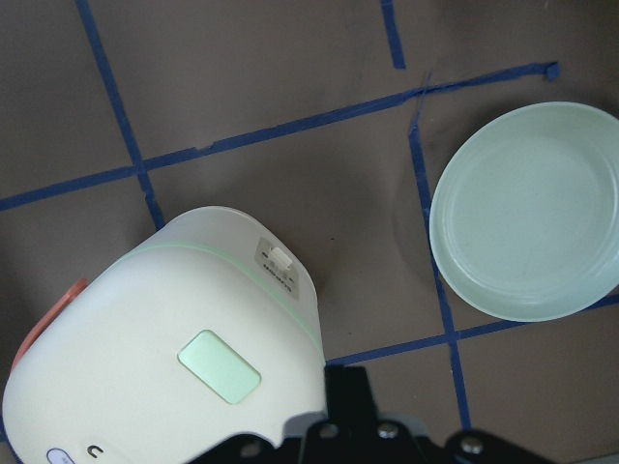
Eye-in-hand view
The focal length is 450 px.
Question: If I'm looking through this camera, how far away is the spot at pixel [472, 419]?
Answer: 18.8 inches.

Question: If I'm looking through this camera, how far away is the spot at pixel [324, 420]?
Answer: 4.6 inches.

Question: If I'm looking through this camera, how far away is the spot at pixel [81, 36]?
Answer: 14.5 inches.

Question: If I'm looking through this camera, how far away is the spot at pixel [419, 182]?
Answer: 16.0 inches.

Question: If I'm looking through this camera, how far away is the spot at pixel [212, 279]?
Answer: 9.9 inches.

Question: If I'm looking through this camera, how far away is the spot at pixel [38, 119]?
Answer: 15.2 inches.

